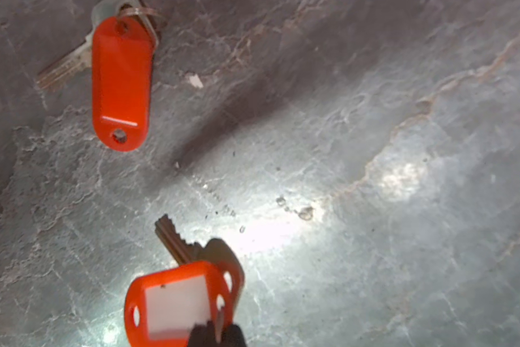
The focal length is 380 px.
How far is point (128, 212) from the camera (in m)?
0.16
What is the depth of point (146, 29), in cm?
13.6
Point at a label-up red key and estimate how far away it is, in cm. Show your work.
Position in the image: (124, 45)
Edge pixels: (115, 150), (126, 15)
Size in the image = √((126 - 115)² + (150 - 15)²) = 135 px
True size ≈ 4.8 cm
Distance = focal length · true size / size in the image = 380 · 4.8 / 135 = 13.5 cm
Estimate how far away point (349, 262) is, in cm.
15.3
